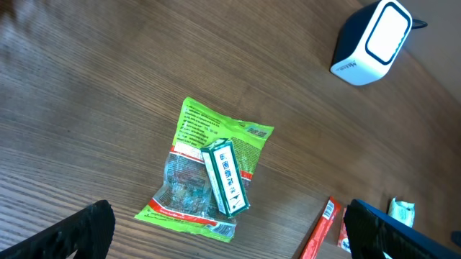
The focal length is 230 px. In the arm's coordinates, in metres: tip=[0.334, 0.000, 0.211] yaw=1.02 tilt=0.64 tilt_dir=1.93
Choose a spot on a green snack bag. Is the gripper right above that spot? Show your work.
Green snack bag: pixel (181, 209)
Where the gripper would land: (156, 160)
Gap right in the image ≈ 0.026 m
Gap up in the image ≈ -0.056 m
Image right, in the arm's axes = (cos(yaw), sin(yaw)) = (cos(1.02), sin(1.02)) = (0.523, 0.852)
Image up, in the arm's axes = (-sin(yaw), cos(yaw)) = (-0.852, 0.523)
Move = gap right × image right + gap up × image up = 0.026 × (0.523, 0.852) + (-0.056) × (-0.852, 0.523) = (0.061, -0.007) m
New position = tip + move = (0.334, 0.000) + (0.061, -0.007) = (0.395, -0.007) m
Distance to move = √(0.061² + (-0.007)²) = 0.061 m
Lined up (within 0.02 m)? 0.061 ≥ 0.02, so no
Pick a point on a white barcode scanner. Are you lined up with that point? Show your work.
White barcode scanner: pixel (375, 31)
Where the gripper would land: (156, 160)
Gap right in the image ≈ 0.323 m
Gap up in the image ≈ 0.204 m
Image right, in the arm's axes = (cos(yaw), sin(yaw)) = (cos(1.02), sin(1.02)) = (0.523, 0.852)
Image up, in the arm's axes = (-sin(yaw), cos(yaw)) = (-0.852, 0.523)
Move = gap right × image right + gap up × image up = 0.323 × (0.523, 0.852) + 0.204 × (-0.852, 0.523) = (-0.005, 0.382) m
New position = tip + move = (0.334, 0.000) + (-0.005, 0.382) = (0.329, 0.382) m
Distance to move = √((-0.005)² + 0.382²) = 0.382 m
Lined up (within 0.02 m)? 0.382 ≥ 0.02, so no
